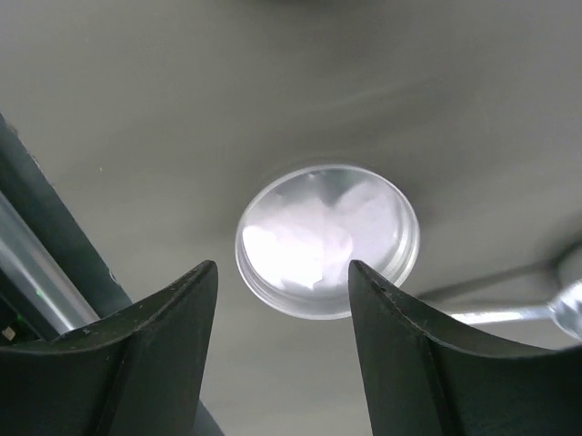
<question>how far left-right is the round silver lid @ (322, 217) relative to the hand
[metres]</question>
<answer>0.019 to the right</answer>
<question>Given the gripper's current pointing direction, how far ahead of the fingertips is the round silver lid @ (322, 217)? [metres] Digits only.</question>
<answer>0.032</answer>
